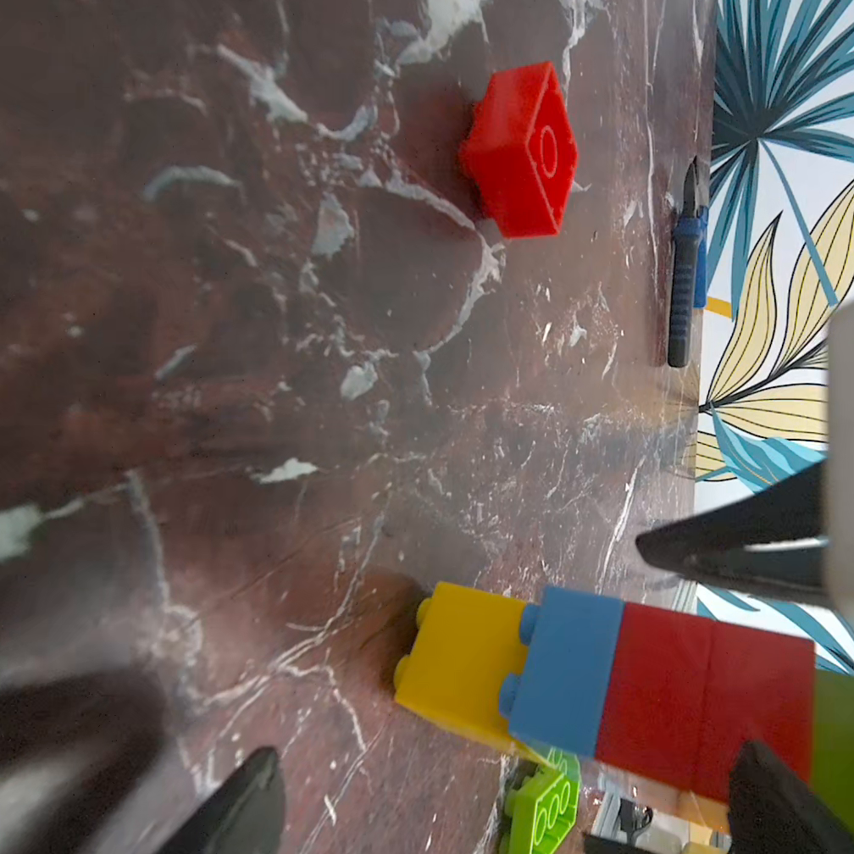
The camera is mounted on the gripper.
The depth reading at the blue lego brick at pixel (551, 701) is 12.0 centimetres.
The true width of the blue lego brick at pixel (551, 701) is 1.8 centimetres.
